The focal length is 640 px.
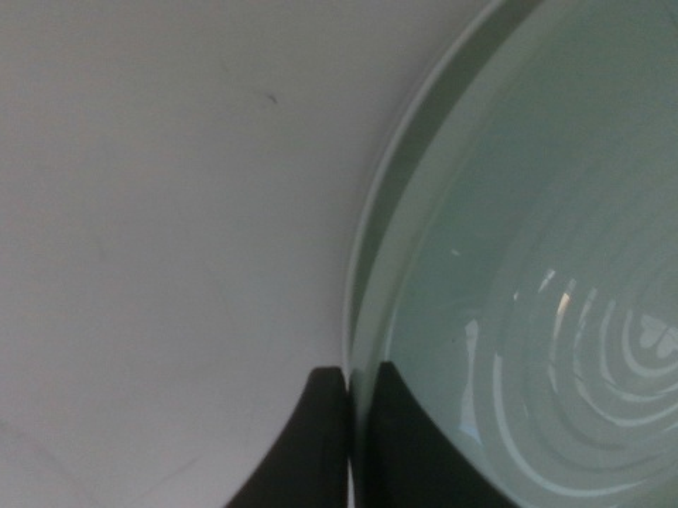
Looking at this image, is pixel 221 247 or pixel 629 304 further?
pixel 629 304

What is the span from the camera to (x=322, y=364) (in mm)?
153

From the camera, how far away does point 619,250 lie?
0.498ft

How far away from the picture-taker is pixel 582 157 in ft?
0.466

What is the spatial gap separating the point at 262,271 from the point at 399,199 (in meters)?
0.036

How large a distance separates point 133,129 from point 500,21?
0.083 metres

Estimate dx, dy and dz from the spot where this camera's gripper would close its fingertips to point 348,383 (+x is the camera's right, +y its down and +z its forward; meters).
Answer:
(-0.002, -0.003, 0.022)

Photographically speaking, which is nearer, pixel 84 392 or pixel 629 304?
pixel 84 392

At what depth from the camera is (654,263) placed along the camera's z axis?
157 millimetres

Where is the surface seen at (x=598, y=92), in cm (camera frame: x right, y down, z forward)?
(5.6, -3.5, 14.0)

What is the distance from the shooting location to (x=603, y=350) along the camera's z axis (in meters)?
0.162

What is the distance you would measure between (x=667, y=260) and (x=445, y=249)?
5.9 cm

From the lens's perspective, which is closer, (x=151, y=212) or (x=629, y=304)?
(x=151, y=212)

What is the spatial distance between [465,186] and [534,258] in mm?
24

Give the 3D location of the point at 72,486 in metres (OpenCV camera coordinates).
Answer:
(-0.060, 0.052, 0.144)

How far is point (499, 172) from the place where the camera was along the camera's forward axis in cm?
14.1

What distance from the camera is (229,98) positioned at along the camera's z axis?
0.428 ft

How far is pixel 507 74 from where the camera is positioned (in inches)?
5.58

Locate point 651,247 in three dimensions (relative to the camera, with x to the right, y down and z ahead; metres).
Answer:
(0.075, -0.002, 0.154)

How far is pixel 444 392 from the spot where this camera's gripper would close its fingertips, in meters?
0.034

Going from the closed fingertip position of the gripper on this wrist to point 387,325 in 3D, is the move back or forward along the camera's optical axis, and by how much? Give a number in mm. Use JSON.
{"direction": "forward", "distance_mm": 22}

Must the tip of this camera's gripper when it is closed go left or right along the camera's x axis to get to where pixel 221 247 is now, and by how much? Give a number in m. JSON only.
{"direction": "left", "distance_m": 0.029}

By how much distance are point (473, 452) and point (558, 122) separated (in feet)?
0.273

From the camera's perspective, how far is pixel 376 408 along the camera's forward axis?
10.5cm
